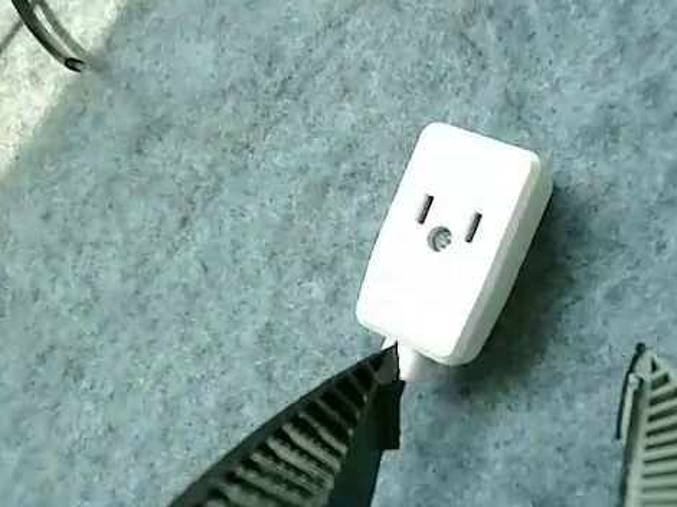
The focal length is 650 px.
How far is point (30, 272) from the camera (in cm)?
21.3
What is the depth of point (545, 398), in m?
0.152
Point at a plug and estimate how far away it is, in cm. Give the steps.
Position in the image: (473, 193)
Endpoints: (382, 229), (512, 283)
Span in pixels = √((512 - 382)² + (283 - 229)²) = 141 px
True span ≈ 3.2 cm
Depth = focal length × true span / span in pixels = 650 × 3.2 / 141 = 14.8 cm
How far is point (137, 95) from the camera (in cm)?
20.2
